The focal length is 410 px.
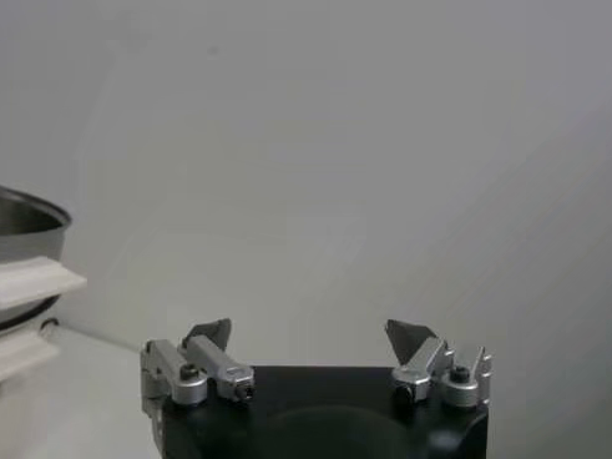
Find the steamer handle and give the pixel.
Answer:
(8,281)

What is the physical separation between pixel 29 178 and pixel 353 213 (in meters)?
0.51

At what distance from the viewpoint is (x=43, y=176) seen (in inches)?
24.59

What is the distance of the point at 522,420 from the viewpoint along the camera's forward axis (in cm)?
55.8

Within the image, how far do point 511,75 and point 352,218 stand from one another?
26.8cm

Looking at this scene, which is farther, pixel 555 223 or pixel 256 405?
pixel 555 223

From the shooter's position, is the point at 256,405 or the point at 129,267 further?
the point at 129,267

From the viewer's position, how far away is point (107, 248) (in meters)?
0.62

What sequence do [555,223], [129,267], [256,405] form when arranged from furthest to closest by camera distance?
[129,267] > [555,223] > [256,405]

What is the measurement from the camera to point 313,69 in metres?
0.56

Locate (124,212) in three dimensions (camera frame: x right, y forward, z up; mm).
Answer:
(-277, 609, 25)

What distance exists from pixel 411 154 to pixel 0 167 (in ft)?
2.09

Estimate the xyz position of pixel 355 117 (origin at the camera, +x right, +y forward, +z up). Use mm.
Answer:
(66, 552, 150)

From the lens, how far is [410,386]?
15.0 cm

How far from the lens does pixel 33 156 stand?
2.050 ft

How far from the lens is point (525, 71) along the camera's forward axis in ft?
1.70

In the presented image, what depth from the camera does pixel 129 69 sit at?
0.59 metres

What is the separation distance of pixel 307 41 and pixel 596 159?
397 millimetres
